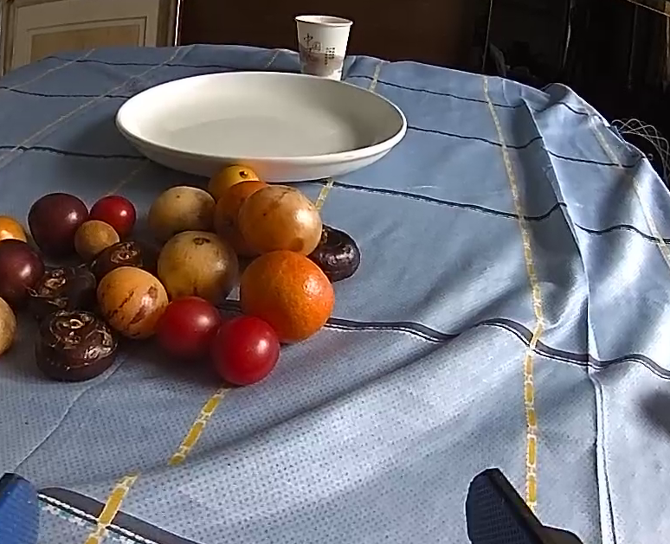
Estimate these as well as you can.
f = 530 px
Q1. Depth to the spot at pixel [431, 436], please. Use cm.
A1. 22.5

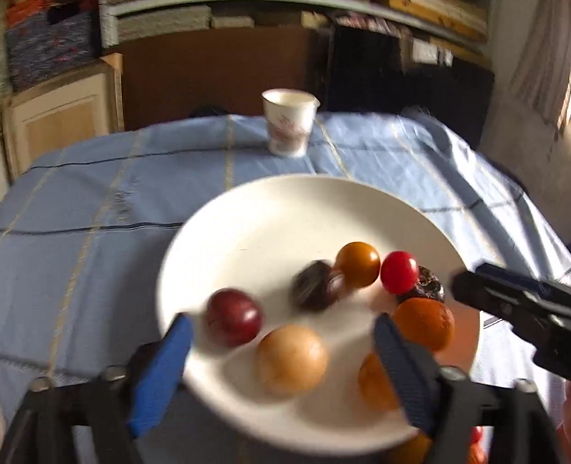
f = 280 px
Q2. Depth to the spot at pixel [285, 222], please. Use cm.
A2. 27.8

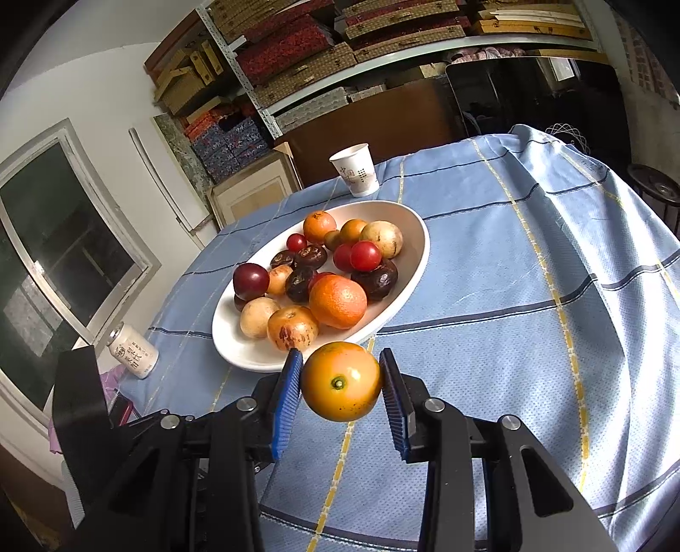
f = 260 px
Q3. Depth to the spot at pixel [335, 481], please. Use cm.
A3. 14.0

